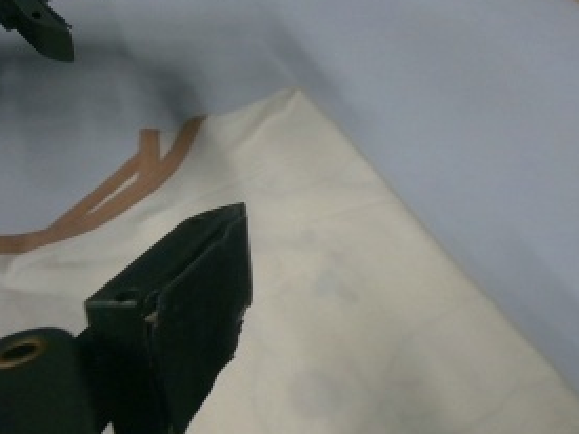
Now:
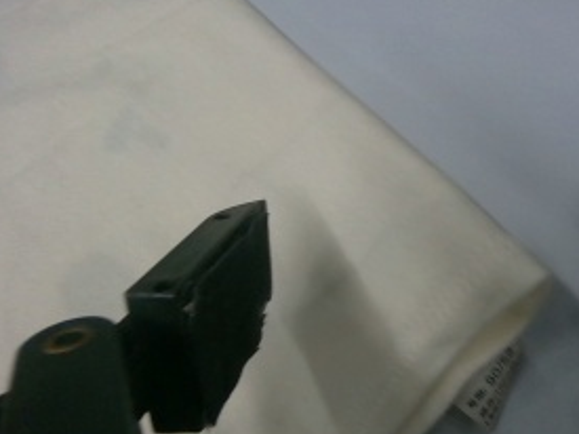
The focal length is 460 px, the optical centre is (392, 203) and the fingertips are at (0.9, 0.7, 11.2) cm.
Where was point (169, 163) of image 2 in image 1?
[358, 314]
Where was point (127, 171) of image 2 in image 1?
[330, 314]
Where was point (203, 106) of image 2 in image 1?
[381, 278]
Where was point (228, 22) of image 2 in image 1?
[397, 222]
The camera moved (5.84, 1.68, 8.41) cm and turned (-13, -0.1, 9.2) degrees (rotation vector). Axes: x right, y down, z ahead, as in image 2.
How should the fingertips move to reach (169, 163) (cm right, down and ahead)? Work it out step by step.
Same point in image 1: (358, 314)
Lens distortion: small
Corrected for the turn = (358, 314) rotated by (13, 0.1, -9.2) degrees = (369, 212)
Parallax in x = 369 - 169 = 200 px
Pixels from centre = 369 - 392 = -23 px
Depth = (focal length * move right - pixels from centre * move ahead) / parallax = (460 * 5.84 - (-23) * 8.41) / 200 = (2686.4 - (-193.43)) / 200 = 2879.83 / 200 = 14.4 cm
Right of the camera = (x - centre x) * depth / focal length = (169 - 392) * 14.4 / 460 = -7.0 cm
Down from the camera = (y - centre y) * depth / focal length = (163 - 203) * 14.4 / 460 = -1.3 cm
Offset = (right, down, depth) - fingertips = (-7.0, -1.3, 14.4) - (0.9, 0.7, 11.2) = (-7.9, -2.0, 3.2) cm
Between the fingers? no
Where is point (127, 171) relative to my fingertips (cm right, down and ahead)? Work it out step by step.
Same point in image 1: (330, 314)
Lens distortion: small
Corrected for the turn = (330, 314) rotated by (13, 0.1, -9.2) degrees = (342, 216)
Parallax in x = 342 - 127 = 215 px
Pixels from centre = 342 - 392 = -50 px
Depth = (focal length * move right - pixels from centre * move ahead) / parallax = (460 * 5.84 - (-50) * 8.41) / 215 = (2686.4 - (-420.5)) / 215 = 3106.9 / 215 = 14.5 cm
Right of the camera = (x - centre x) * depth / focal length = (127 - 392) * 14.5 / 460 = -8.4 cm
Down from the camera = (y - centre y) * depth / focal length = (171 - 203) * 14.5 / 460 = -1.0 cm
Offset = (right, down, depth) - fingertips = (-8.4, -1.0, 14.5) - (0.9, 0.7, 11.2) = (-9.3, -1.7, 3.3) cm
Between the fingers? no
